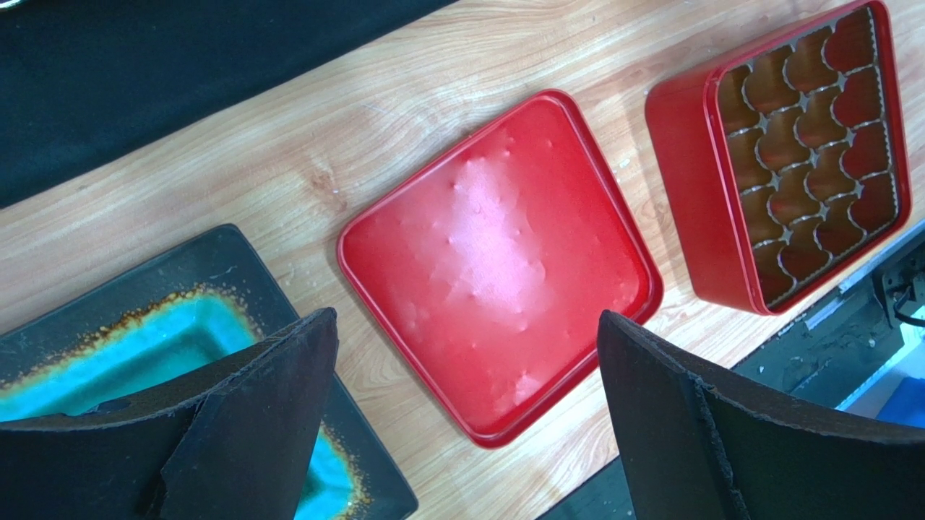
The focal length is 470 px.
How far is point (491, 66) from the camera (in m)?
0.29
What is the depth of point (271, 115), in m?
0.25
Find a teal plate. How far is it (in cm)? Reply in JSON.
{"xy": [163, 347], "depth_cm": 23.8}
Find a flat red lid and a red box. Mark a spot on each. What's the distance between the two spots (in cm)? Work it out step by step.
Flat red lid: pixel (499, 260), depth ≈ 31.4 cm
Red box: pixel (809, 152), depth ≈ 34.8 cm
Difference across the image ≈ 24.8 cm
Depth difference = 34.8 - 31.4 = 3.4 cm
Distance = √(difference across the image² + depth difference²) = √(24.8² + 3.4²) = 25.0 cm
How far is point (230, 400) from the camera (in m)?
0.08
